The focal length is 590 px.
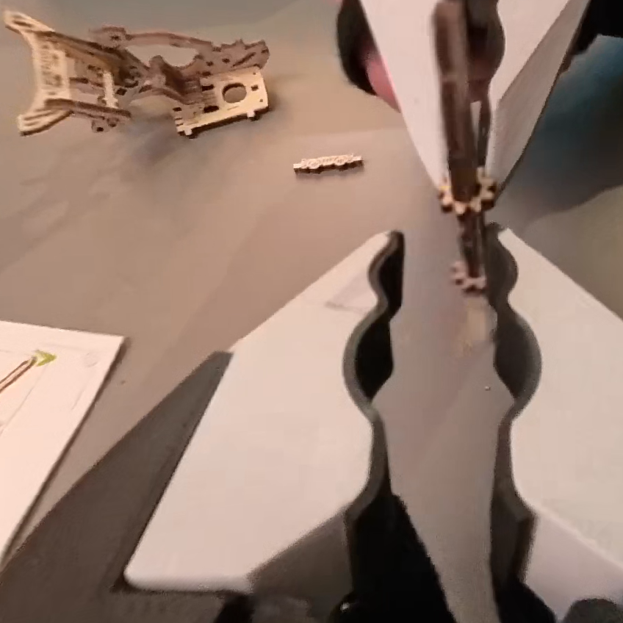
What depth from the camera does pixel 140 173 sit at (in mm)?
319

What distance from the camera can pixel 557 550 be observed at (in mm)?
63

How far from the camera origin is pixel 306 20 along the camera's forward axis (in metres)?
0.363

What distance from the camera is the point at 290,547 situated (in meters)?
0.068

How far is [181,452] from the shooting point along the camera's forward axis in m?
0.083

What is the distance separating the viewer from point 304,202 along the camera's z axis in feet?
0.917

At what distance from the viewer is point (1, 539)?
22.6cm
